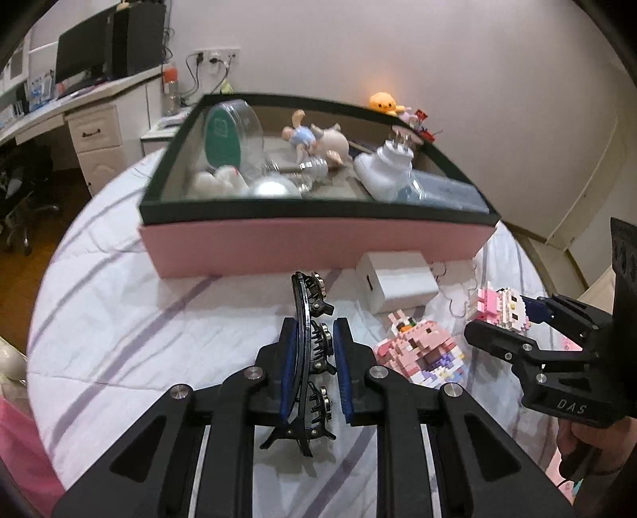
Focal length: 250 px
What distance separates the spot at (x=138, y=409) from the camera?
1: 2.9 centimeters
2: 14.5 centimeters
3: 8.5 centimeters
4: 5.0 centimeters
3
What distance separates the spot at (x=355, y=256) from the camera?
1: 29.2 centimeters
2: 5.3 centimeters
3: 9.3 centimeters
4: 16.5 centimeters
4
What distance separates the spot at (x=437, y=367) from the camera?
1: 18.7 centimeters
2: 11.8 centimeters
2
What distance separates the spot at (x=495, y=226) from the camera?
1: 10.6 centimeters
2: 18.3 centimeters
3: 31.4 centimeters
2
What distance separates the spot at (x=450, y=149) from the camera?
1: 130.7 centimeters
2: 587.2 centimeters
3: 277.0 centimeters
1
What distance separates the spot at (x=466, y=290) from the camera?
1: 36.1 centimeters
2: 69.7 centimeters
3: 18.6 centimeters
3
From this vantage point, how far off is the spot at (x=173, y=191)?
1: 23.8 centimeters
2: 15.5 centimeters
2
